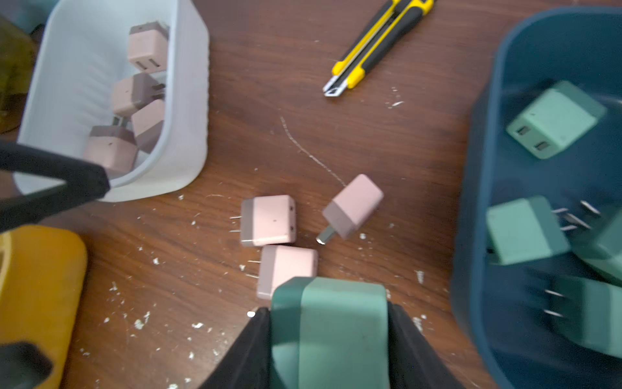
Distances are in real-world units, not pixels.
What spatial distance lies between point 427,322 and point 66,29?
0.487 meters

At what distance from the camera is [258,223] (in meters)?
0.199

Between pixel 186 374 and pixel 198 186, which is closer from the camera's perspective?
pixel 186 374

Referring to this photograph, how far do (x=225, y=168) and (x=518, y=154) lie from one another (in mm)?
299

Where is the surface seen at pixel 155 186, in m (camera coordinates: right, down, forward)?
(-0.159, -0.008, 0.209)

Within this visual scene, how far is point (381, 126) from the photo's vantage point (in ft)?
0.782

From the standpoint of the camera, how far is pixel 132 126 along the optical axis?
0.269m

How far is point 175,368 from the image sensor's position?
0.663 ft

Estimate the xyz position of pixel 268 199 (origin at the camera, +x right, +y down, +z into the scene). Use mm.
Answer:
(-49, 4, 205)

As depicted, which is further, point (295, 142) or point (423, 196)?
point (295, 142)

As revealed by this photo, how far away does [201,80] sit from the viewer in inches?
9.78

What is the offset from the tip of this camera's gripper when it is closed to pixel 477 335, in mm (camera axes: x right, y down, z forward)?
(88, 23, 28)

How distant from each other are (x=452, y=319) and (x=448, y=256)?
1.87 inches

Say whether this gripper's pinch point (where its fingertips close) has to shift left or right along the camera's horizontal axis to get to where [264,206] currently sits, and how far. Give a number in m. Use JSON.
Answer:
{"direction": "left", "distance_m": 0.053}

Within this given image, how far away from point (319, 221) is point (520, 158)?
0.196 meters

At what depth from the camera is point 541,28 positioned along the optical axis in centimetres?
16.0

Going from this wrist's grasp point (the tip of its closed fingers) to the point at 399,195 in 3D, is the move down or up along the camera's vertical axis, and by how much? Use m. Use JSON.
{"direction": "up", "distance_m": 0.051}

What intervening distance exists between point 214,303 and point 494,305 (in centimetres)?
24.7

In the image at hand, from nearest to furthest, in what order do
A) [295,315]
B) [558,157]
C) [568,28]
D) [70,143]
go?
[295,315], [568,28], [558,157], [70,143]

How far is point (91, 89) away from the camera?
271 millimetres

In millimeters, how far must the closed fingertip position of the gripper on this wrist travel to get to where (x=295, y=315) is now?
14

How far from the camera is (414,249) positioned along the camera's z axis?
0.655 feet

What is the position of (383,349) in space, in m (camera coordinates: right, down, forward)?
(0.023, 0.054, 0.082)

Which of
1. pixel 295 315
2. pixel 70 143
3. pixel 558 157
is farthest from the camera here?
pixel 70 143

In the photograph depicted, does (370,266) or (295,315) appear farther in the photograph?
(370,266)

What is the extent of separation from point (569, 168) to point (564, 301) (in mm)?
110

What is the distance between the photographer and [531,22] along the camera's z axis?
15.8cm
